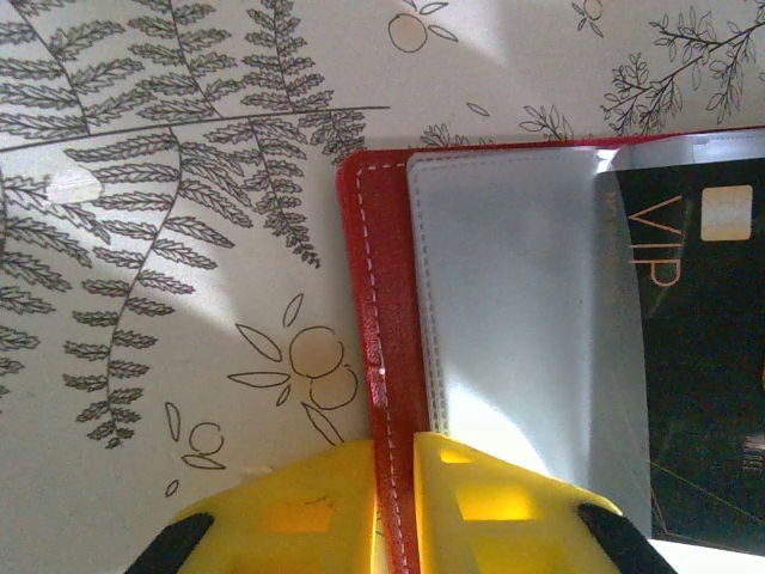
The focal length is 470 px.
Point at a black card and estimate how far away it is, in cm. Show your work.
Location: (705, 359)
Opposite edges: (690, 165), (690, 542)
Size in the image = 542 - 165 = 377 px
True size: about 8.7 cm
Distance from the camera = focal length * true size / size in the image = 470 * 8.7 / 377 = 10.8 cm
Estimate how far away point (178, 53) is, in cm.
7.8
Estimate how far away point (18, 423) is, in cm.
7.2
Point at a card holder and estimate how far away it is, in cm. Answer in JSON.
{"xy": [362, 287], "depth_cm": 8.7}
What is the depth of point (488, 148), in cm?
10.2
